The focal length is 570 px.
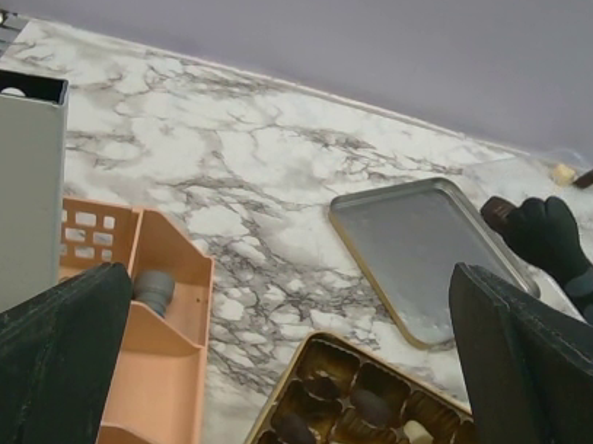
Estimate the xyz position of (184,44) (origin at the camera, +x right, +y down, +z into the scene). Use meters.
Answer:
(-0.142, -0.225, 0.720)

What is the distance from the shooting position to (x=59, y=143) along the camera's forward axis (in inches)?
6.92

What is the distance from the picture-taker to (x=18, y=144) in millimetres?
174

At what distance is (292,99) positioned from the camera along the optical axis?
2.368 ft

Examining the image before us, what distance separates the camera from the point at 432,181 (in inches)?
27.10

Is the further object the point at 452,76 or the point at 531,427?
the point at 452,76

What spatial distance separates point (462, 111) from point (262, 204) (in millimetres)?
344

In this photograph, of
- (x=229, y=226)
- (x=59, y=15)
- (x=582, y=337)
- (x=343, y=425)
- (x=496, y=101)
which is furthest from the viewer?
(x=496, y=101)

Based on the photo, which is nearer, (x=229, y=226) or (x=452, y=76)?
(x=229, y=226)

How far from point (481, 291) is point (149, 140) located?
529mm

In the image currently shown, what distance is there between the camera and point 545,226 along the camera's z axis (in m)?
0.347

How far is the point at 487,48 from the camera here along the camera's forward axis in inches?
27.53

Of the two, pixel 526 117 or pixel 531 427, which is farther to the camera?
pixel 526 117

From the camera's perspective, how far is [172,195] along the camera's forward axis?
56.3 cm

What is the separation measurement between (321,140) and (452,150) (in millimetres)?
190

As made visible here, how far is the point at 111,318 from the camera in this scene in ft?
0.446

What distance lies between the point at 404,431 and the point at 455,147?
43.7cm

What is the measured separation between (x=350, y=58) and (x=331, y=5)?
0.077 metres

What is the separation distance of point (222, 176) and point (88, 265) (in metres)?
0.177

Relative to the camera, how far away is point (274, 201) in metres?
0.597

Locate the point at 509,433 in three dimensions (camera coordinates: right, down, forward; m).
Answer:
(0.040, 0.039, 0.106)

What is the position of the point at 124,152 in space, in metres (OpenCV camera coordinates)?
(-0.174, -0.071, 0.583)

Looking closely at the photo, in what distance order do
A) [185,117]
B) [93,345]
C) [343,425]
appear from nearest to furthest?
[93,345] < [343,425] < [185,117]
